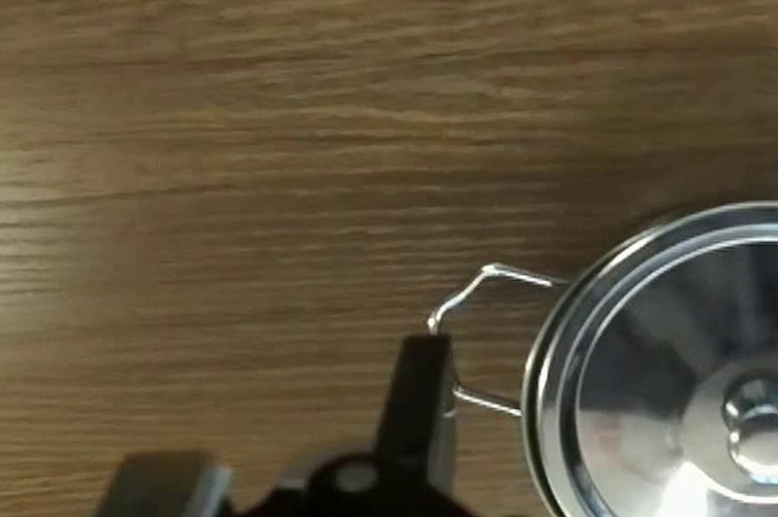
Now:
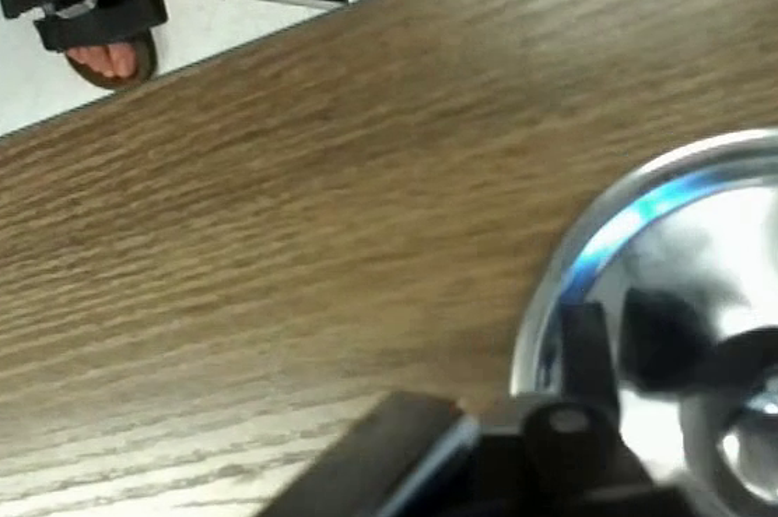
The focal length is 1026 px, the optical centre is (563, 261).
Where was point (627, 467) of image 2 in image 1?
on the gripper
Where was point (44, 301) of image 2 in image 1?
out of view
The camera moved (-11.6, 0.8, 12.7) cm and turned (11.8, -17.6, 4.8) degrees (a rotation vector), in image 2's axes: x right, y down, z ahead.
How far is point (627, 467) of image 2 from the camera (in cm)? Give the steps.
In image 1: it moves with the camera, so can't triangulate
Depth by eye ≈ 12.0 cm
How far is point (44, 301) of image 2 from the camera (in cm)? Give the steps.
In image 1: out of view, so can't triangulate
Depth by eye ≈ 24.3 cm
